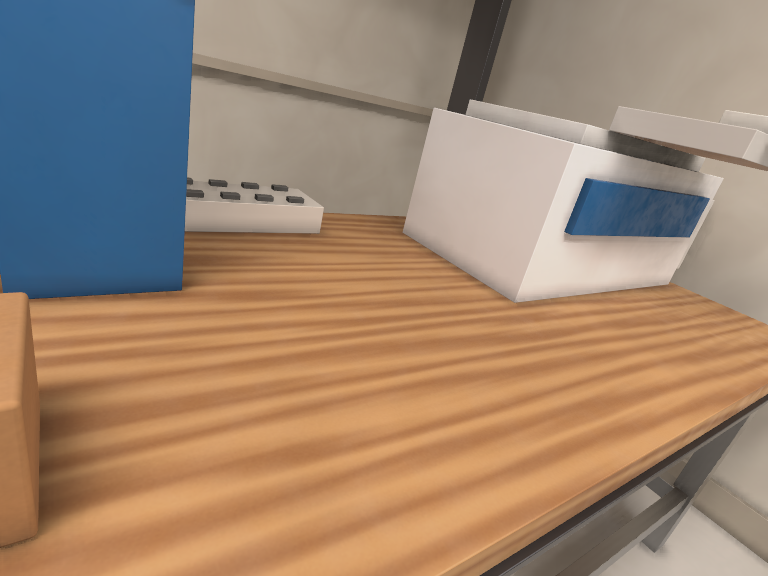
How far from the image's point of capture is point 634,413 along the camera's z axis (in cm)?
68.5

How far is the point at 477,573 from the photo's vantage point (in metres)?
0.43

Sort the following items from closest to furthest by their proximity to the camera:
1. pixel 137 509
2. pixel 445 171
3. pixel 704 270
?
1. pixel 137 509
2. pixel 445 171
3. pixel 704 270

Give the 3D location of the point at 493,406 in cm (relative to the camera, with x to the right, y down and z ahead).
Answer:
(15.3, 16.5, 62.0)

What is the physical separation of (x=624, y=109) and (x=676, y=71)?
1116 mm

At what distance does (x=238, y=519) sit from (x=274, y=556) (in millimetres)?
47

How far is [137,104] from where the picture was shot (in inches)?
22.55

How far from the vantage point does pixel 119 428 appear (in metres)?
0.44

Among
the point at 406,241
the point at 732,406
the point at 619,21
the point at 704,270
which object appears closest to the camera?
the point at 732,406

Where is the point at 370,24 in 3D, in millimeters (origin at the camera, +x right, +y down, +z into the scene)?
(-67, -1315, 2220)

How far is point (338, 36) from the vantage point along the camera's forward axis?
2.16m

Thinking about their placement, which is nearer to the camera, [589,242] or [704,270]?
[589,242]

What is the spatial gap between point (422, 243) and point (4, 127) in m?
0.91

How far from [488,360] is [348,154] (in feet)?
6.50

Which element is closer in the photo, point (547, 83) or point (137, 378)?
point (137, 378)

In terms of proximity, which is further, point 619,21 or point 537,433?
point 619,21

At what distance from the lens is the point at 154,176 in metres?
0.62

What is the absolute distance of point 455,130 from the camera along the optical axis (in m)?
1.11

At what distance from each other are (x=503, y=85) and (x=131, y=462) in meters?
2.50

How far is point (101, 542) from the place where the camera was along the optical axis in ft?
1.13

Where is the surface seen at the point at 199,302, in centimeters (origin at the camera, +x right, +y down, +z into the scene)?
(-28.9, 2.3, 69.7)

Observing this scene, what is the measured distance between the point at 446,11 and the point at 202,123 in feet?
4.73

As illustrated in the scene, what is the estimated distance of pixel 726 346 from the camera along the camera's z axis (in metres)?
1.04
